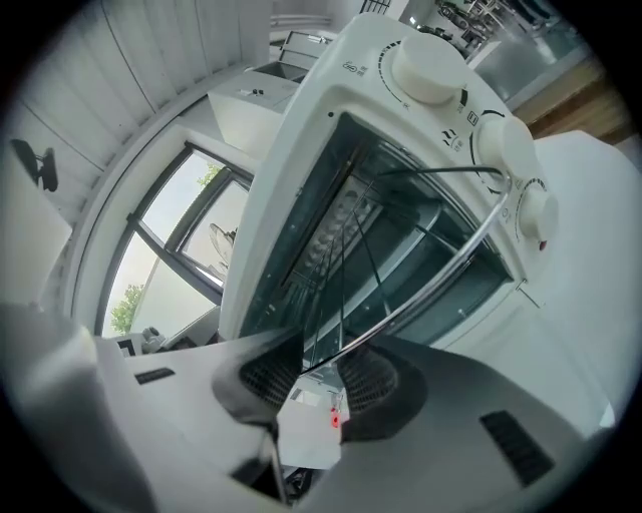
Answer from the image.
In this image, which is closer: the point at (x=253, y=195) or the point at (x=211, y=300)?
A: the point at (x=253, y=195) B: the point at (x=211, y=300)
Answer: A: the point at (x=253, y=195)
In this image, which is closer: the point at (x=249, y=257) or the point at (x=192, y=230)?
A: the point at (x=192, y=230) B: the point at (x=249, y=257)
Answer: B: the point at (x=249, y=257)
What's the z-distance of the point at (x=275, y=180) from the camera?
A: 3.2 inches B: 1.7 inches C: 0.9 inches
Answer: A: 3.2 inches
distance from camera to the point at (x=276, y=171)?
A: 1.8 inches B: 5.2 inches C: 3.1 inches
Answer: C: 3.1 inches
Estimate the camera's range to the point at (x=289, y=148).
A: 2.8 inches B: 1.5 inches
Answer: A: 2.8 inches
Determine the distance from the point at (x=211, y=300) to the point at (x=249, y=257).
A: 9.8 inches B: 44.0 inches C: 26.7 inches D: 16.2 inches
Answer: B: 44.0 inches
